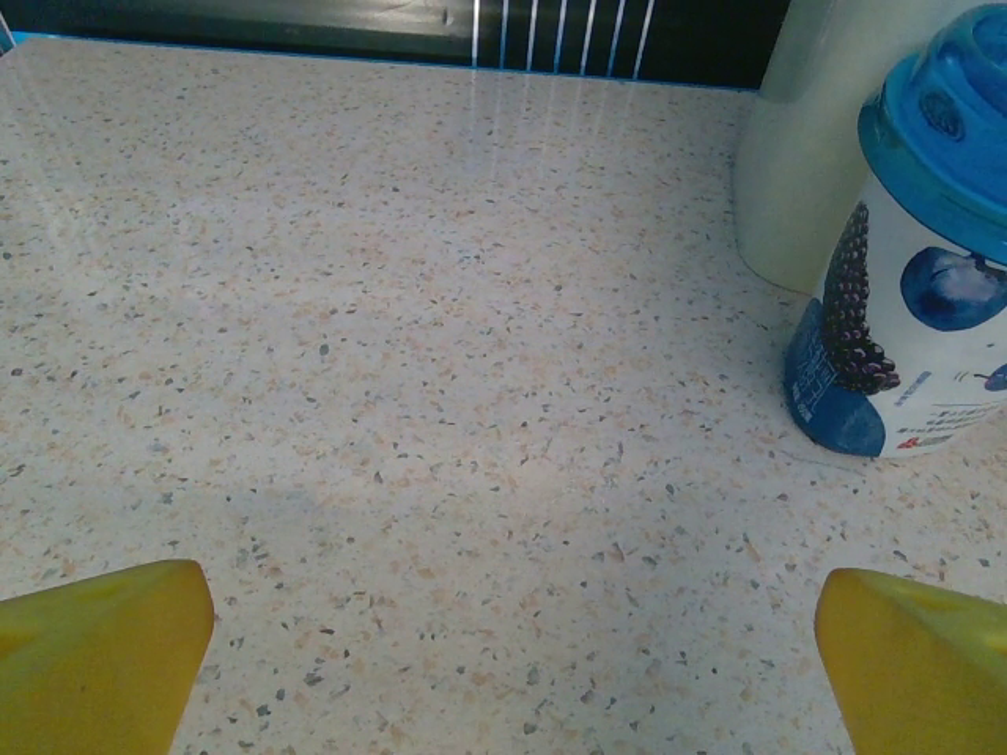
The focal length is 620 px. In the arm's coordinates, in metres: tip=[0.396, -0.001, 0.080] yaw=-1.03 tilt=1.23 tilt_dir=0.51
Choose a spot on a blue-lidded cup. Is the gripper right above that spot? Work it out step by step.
Blue-lidded cup: pixel (897, 354)
Spot straight below the gripper: (484, 722)
Gap right in the picture ~ 0.107 m
Gap up in the picture ~ 0.081 m
Picture right, in the arm's axes = (cos(yaw), sin(yaw)) = (cos(-1.03), sin(-1.03)) = (0.515, -0.857)
Picture up, in the arm's axes = (-sin(yaw), cos(yaw)) = (0.857, 0.515)
Move = gap right * picture right + gap up * picture up = 0.107 * (0.515, -0.857) + 0.081 * (0.857, 0.515) = (0.125, -0.050) m
Target = tip + move = (0.396, -0.001) + (0.125, -0.050) = (0.521, -0.051) m
Distance to move = sqrt(0.125**2 + (-0.050)**2) = 0.135 m
Lined up (within 0.02 m)? 0.135 >= 0.02, so no
